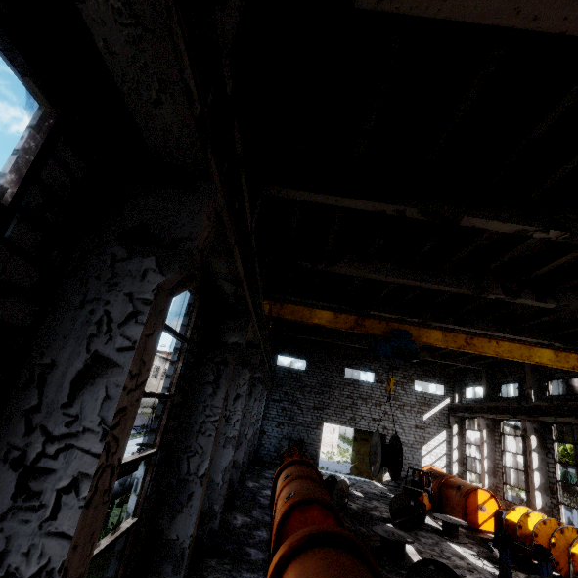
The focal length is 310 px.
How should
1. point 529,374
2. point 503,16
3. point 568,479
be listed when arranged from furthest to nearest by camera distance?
point 568,479
point 529,374
point 503,16

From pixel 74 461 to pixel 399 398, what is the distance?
29899mm

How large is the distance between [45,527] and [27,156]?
253 cm

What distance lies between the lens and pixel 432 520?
17950mm

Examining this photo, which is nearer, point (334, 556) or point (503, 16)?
point (503, 16)

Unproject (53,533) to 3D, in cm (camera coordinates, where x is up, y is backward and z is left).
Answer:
(-160, -199, 155)

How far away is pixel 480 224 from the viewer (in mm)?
8623

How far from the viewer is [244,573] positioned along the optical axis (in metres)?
8.64

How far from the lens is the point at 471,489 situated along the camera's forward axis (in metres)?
18.4

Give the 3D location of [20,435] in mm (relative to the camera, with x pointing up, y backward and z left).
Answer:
(-1050, -2175, 1927)

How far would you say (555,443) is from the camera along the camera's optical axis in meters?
18.3

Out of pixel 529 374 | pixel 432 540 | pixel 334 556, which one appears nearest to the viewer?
pixel 334 556

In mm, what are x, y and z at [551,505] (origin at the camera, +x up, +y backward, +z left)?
(-12144, -17740, -14695)

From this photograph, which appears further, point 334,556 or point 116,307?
point 334,556

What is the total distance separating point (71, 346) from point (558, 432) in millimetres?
87823

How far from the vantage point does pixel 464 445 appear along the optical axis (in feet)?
87.2

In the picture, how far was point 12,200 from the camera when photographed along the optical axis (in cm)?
207

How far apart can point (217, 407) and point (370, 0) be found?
7.37 m

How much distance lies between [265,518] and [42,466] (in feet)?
46.5

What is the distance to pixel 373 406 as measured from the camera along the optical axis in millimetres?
28032

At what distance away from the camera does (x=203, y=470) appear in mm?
6136

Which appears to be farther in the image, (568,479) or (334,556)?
(568,479)

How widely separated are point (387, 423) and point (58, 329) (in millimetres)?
29580
